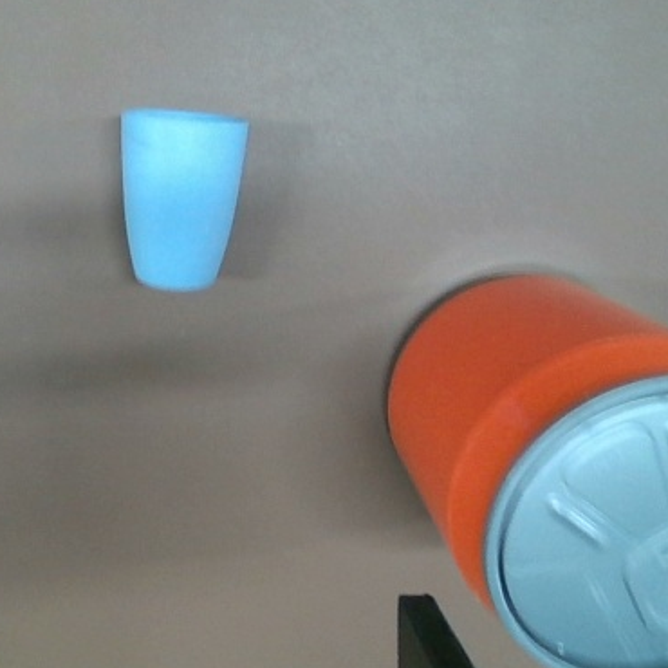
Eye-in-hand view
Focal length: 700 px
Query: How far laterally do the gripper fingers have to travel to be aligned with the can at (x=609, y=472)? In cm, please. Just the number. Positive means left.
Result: -18.0
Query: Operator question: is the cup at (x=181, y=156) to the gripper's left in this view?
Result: Yes
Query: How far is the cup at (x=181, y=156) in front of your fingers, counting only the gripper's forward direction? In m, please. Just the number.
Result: 0.259
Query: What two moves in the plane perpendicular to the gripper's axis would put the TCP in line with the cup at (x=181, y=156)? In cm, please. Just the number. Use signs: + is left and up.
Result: (2.0, 14.5)
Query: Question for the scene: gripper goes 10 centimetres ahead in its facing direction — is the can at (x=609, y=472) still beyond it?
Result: Yes
